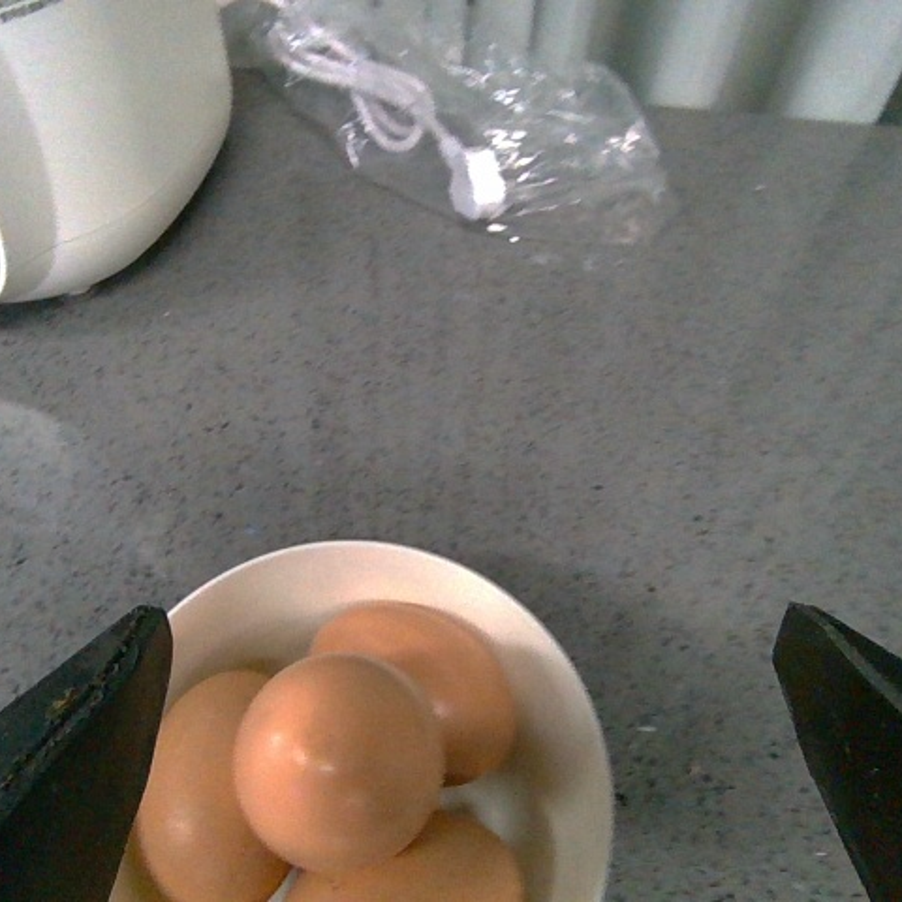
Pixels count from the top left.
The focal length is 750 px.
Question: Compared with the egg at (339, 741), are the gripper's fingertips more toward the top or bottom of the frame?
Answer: top

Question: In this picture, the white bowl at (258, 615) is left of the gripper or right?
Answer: left

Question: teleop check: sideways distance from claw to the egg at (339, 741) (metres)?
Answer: left by 0.018 meters

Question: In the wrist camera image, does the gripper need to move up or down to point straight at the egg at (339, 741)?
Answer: down

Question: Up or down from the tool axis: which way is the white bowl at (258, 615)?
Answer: down

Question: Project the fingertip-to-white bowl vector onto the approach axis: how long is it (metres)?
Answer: approx. 0.075 meters

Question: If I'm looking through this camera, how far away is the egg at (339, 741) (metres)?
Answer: approx. 0.133 meters

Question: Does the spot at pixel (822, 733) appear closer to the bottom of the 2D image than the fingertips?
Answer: yes

